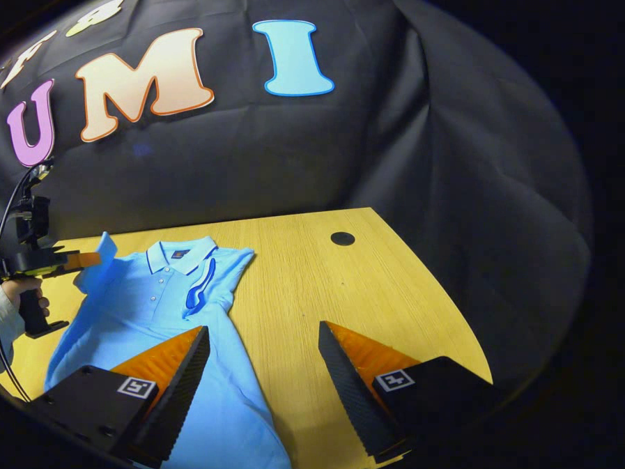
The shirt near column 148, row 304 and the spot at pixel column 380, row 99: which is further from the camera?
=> the spot at pixel column 380, row 99
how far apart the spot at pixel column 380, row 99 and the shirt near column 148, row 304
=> around 0.753 meters
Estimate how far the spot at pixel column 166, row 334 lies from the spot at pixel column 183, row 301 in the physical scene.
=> around 0.075 meters
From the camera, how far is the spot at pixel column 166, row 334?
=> around 0.241 meters
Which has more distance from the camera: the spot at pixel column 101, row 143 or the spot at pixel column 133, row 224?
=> the spot at pixel column 133, row 224
